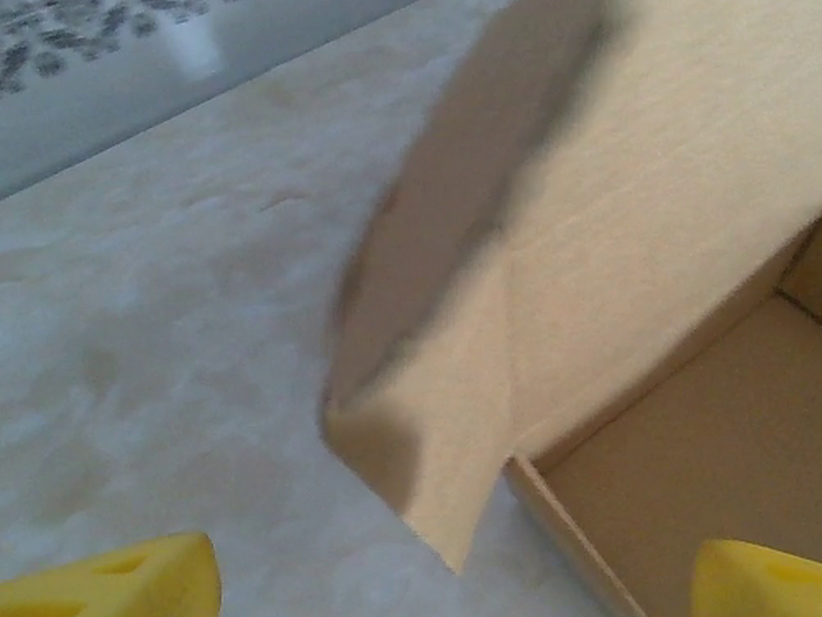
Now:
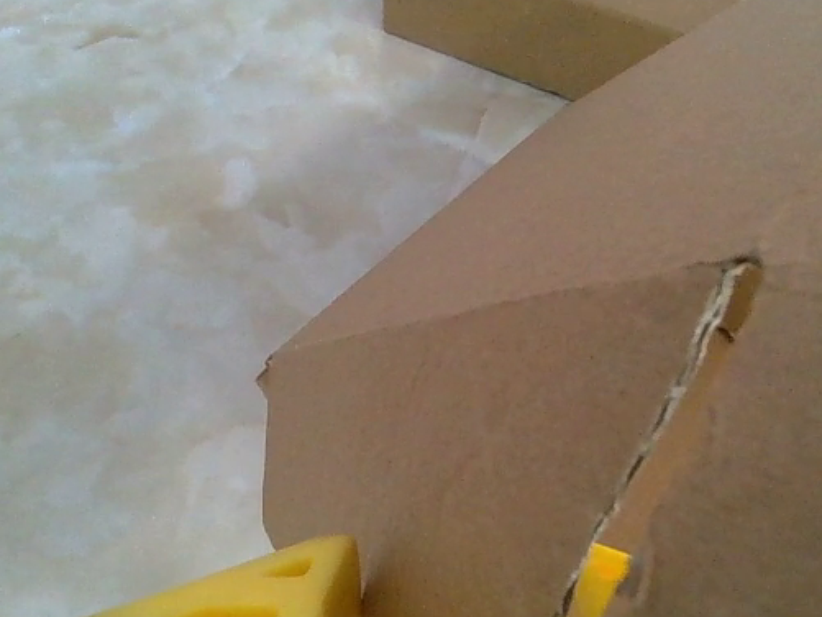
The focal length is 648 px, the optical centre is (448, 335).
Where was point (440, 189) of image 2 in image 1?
hidden
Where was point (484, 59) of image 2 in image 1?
hidden
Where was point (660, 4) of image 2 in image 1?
hidden
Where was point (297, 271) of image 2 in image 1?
hidden
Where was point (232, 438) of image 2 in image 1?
[372, 553]
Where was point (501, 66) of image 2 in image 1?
hidden
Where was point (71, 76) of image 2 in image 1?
[254, 233]
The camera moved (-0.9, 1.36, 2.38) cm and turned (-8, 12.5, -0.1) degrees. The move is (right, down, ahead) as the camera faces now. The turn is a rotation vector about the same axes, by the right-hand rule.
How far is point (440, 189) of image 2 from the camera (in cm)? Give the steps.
In image 1: hidden, so can't triangulate
Estimated depth ~ 27.7 cm
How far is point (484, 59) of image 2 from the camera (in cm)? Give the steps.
In image 1: hidden, so can't triangulate
Estimated depth ~ 30.8 cm
